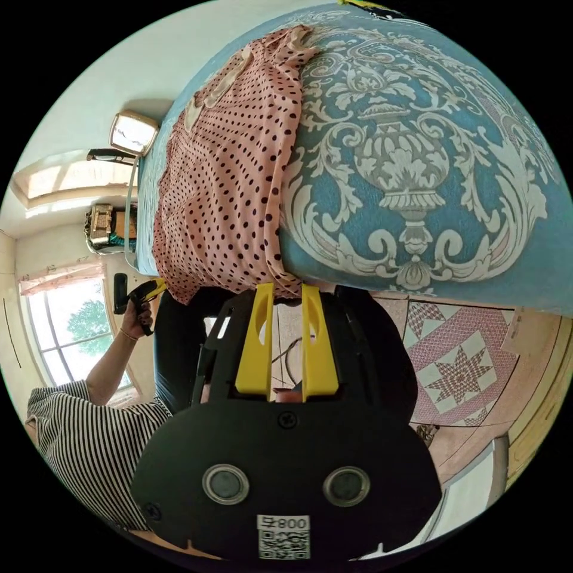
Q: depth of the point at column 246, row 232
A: about 184 millimetres
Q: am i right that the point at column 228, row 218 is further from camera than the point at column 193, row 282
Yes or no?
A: no
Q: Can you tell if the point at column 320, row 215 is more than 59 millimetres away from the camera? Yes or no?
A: yes
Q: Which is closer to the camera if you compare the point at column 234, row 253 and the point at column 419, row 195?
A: the point at column 419, row 195
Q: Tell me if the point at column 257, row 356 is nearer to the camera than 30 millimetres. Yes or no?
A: no
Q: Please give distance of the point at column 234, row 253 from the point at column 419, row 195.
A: about 205 millimetres
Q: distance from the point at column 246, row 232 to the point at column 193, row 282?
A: about 295 millimetres
